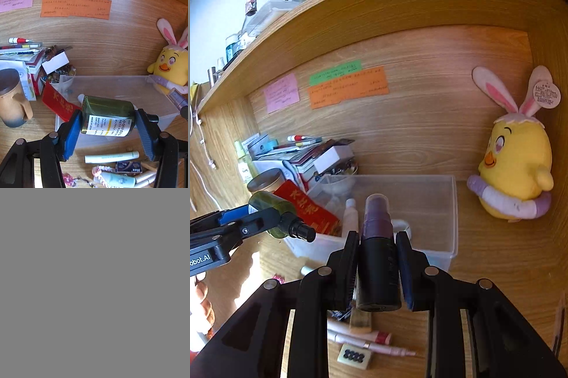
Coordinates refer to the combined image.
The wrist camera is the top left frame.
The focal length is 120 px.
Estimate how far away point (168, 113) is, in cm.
26.4
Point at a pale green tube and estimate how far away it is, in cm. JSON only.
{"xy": [111, 156], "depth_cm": 19.4}
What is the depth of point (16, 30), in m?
0.266
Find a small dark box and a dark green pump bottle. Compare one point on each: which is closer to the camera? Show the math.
Small dark box: pixel (128, 167), depth ≈ 18.0 cm
Dark green pump bottle: pixel (107, 116), depth ≈ 10.4 cm
Compare the depths: 10.4 < 18.0
Closer: dark green pump bottle
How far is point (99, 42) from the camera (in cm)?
37.1
